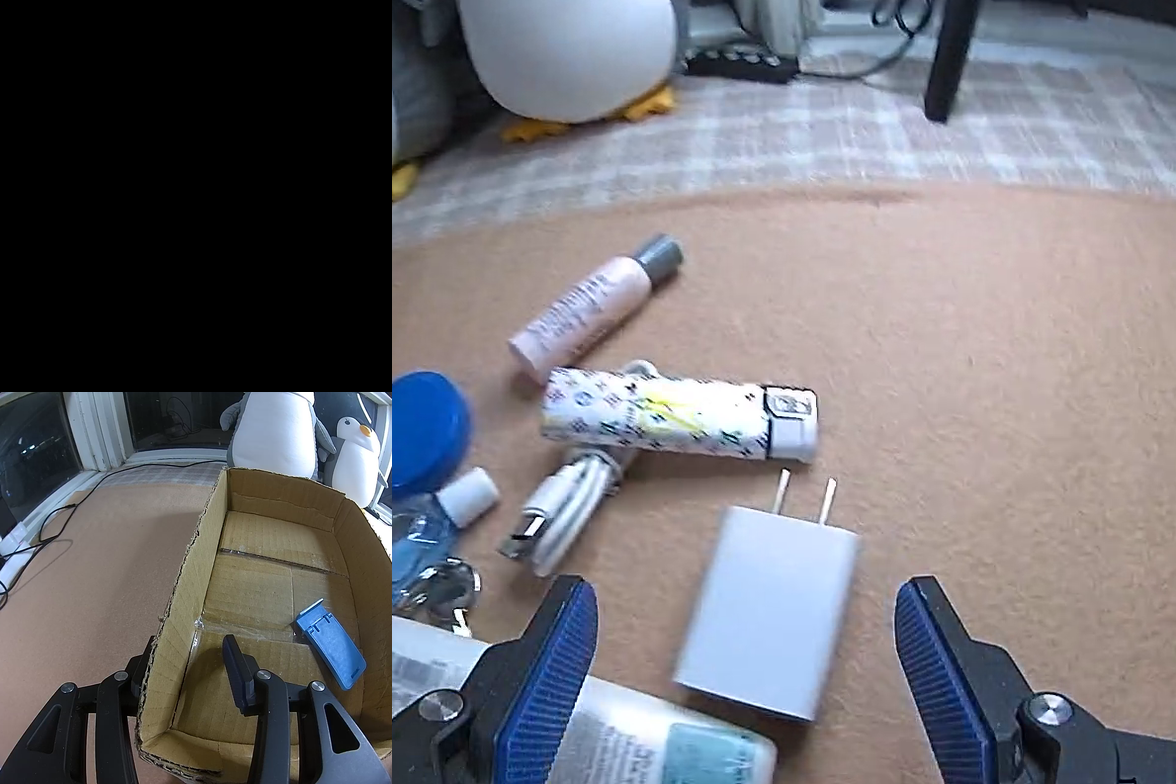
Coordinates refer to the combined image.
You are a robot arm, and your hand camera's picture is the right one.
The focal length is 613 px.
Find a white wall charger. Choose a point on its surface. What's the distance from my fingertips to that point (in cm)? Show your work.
Where the fingertips would meet: at (749, 598), depth ≈ 12.9 cm
White wall charger: at (769, 614), depth ≈ 13.6 cm
Ahead = object depth − fingertip depth = 13.6 − 12.9 = 0.7 cm
Right of the fingertips ≈ 0.5 cm
Down from the fingertips ≈ 0.6 cm
Straight-line distance = √(ahead² + right² + down²) = √(0.7² + 0.5² + 0.6²) = 1.0 cm
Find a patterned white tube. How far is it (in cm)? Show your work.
Location: (681, 422)
Edge pixels: (544, 403), (817, 426)
Apparent span = √((817 − 544)² + (426 − 403)²) = 274 px
Real span ≈ 8.1 cm
Depth = focal length × real span / apparent span = 613 × 8.1 / 274 = 18.1 cm
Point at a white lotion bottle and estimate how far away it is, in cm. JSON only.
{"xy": [641, 773], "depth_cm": 11.9}
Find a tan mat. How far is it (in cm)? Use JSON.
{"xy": [1136, 435], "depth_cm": 16.9}
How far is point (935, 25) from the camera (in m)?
0.31
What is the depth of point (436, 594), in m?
0.17
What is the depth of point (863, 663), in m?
0.15
